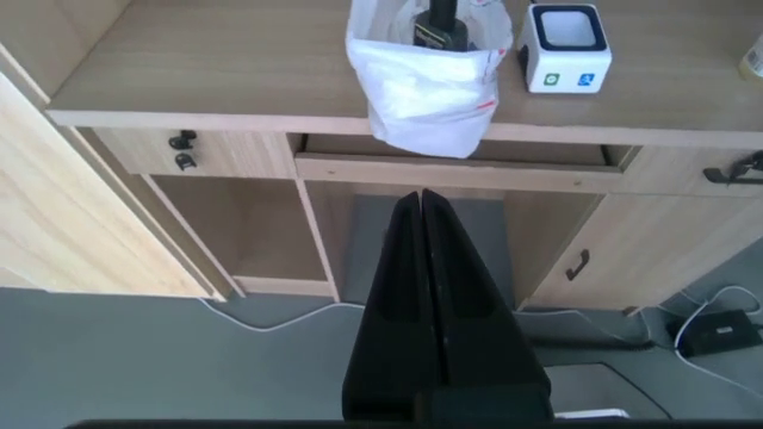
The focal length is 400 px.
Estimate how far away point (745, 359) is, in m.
1.046
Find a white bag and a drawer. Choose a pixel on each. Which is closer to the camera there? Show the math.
White bag: at (430, 88), depth ≈ 43.0 cm
Drawer: at (236, 154), depth ≈ 61.4 cm
Compare the depths: 43.0 < 61.4
Closer to the camera: white bag
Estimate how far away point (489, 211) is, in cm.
130.1
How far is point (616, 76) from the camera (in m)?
0.568
